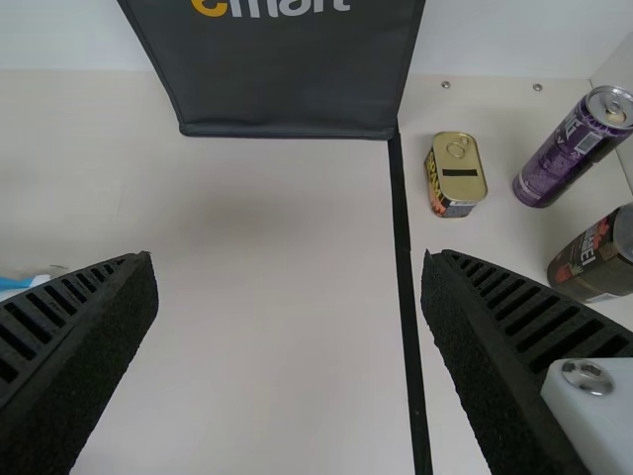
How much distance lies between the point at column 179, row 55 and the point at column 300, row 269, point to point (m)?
0.272 m
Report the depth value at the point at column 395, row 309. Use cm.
44.2 cm
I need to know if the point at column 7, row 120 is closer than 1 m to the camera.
yes
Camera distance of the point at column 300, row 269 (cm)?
45.9 cm
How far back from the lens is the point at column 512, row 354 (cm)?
7.2 cm
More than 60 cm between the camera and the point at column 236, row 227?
no
